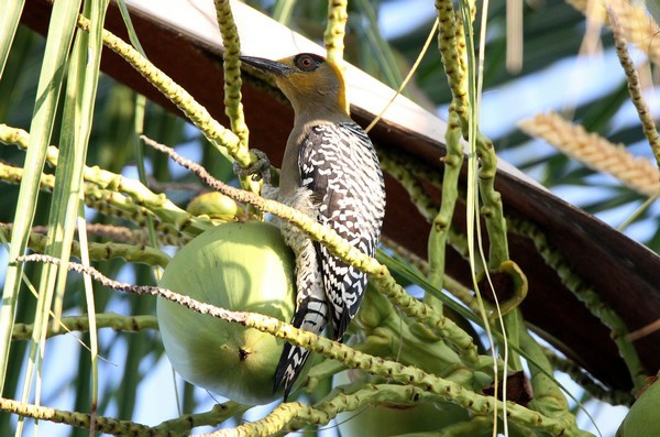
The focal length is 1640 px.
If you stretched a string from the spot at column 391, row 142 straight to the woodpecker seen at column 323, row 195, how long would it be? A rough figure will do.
0.11 m
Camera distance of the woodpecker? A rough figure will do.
1.13 m
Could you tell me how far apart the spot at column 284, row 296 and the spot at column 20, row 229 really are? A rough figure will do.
0.23 m
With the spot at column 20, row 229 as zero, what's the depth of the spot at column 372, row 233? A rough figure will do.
0.39 m
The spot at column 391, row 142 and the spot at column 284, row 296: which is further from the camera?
The spot at column 391, row 142
